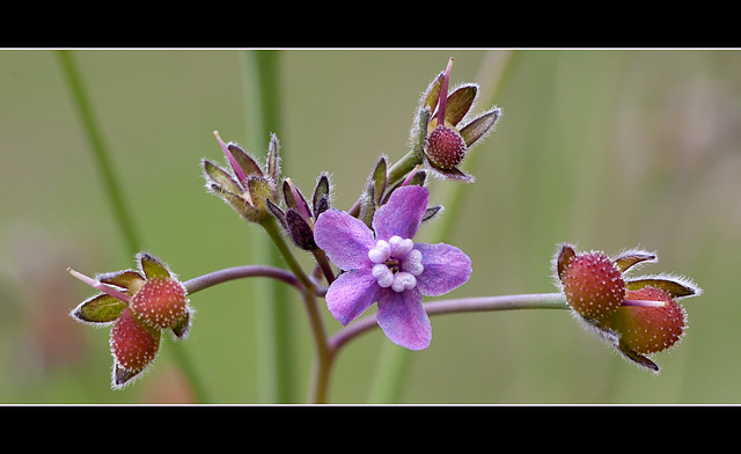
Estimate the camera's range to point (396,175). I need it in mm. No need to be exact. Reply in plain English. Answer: Close to 88 millimeters.
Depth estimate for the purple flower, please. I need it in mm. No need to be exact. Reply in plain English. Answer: Depth: 83 millimeters.
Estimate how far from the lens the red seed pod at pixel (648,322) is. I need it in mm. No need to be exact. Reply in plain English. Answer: The camera is 82 millimeters from the red seed pod at pixel (648,322).
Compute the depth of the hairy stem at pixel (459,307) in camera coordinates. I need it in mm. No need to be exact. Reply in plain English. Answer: Looks like 88 millimeters.
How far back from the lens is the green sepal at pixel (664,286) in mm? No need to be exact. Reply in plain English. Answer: I'd say 86 millimeters.
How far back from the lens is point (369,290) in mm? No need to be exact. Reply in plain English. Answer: It's roughly 80 millimeters from the lens.
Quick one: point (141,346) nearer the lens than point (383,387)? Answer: Yep.
